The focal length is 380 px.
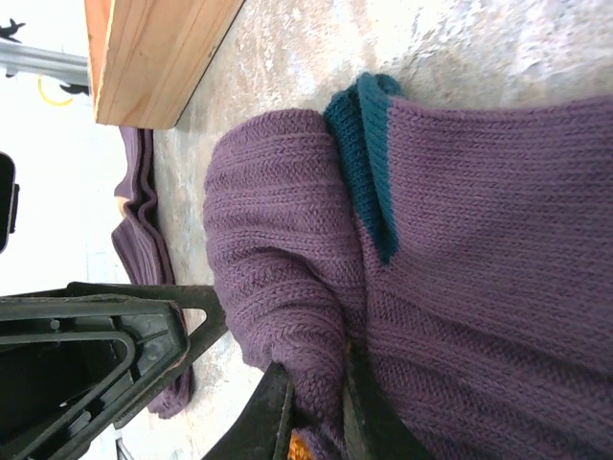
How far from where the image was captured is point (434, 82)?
89mm

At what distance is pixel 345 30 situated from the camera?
11.3cm

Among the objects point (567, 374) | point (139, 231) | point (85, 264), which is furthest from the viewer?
point (85, 264)

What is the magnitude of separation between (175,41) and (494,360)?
0.19 metres

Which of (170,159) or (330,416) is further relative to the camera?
(170,159)

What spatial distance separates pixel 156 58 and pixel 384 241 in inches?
6.49

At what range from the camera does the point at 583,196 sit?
6.1cm

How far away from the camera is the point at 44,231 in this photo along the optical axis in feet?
2.21

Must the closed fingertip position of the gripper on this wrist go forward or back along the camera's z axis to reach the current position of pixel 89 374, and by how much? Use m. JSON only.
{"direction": "forward", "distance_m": 0.066}

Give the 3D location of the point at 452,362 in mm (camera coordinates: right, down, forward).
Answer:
(31, 29, 82)

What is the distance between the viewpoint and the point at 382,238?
9.2 cm

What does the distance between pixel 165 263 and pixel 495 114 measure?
0.27m

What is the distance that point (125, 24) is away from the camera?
16.4 centimetres

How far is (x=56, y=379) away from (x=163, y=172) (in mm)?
182

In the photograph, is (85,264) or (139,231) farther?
(85,264)

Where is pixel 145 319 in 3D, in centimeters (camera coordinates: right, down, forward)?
(-4.5, 2.4, 10.3)

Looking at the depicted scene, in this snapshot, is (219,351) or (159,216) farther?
(159,216)

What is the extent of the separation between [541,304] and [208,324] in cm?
13.0

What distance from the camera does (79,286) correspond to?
0.546 feet

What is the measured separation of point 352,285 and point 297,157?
0.03 metres

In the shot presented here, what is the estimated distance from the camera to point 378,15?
10.2cm

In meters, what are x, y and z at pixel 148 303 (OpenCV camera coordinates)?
(-0.044, 0.020, 0.103)

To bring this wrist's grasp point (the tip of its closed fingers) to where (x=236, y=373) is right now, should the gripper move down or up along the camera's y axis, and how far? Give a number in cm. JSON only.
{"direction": "down", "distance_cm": 4.1}

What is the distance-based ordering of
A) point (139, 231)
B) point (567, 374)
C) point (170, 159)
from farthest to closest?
1. point (139, 231)
2. point (170, 159)
3. point (567, 374)

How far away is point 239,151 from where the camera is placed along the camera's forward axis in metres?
0.10

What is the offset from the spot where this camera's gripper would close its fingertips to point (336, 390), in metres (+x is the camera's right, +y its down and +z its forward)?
(0.003, -0.001, -0.017)

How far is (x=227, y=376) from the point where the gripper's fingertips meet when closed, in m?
0.13
